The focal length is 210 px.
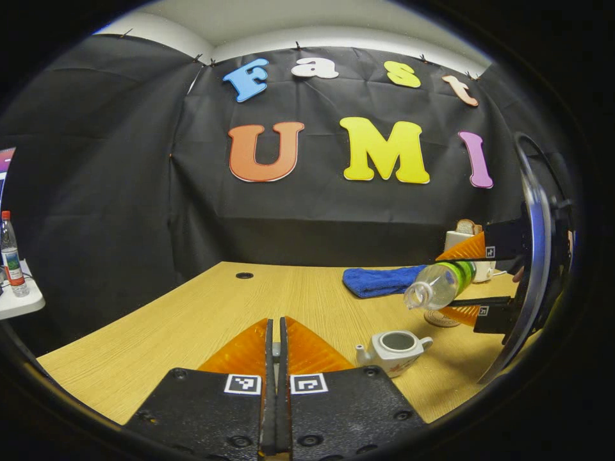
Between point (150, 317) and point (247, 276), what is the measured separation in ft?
1.08

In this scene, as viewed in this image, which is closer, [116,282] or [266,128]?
[116,282]

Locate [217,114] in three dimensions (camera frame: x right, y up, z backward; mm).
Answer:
(-375, 597, -714)

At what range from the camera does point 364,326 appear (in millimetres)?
314

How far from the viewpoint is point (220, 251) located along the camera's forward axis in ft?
2.44

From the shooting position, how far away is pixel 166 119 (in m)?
0.60

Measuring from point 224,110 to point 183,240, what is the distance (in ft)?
2.25

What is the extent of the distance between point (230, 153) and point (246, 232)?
0.36m

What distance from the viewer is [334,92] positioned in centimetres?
69.1

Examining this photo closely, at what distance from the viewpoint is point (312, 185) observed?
70.7 centimetres

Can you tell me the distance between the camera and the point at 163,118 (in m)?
0.59

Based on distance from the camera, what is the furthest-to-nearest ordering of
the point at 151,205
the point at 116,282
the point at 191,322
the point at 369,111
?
the point at 369,111, the point at 151,205, the point at 116,282, the point at 191,322

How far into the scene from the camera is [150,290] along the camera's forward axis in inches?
22.48

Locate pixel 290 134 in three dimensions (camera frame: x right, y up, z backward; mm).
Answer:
(-52, 421, -712)

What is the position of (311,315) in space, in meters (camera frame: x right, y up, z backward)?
(0.013, -0.181, -0.358)

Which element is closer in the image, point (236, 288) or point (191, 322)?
point (191, 322)

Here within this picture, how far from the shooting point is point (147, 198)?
57.8 cm

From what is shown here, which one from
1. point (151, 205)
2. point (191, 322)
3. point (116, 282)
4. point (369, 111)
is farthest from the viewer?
point (369, 111)

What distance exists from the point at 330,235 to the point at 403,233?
0.27 meters

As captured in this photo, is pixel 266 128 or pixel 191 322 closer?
pixel 191 322

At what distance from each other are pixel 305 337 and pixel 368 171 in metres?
0.70

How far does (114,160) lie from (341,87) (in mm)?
958

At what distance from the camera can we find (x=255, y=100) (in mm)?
718
